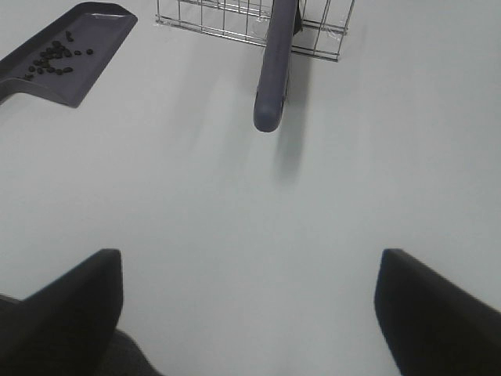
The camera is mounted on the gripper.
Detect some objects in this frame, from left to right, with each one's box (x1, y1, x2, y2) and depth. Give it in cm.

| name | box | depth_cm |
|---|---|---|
| dark gray dustpan | [0, 2, 137, 107] | 59.7 |
| metal wire rack | [156, 0, 355, 61] | 66.2 |
| dark gray brush handle | [254, 0, 297, 132] | 36.0 |

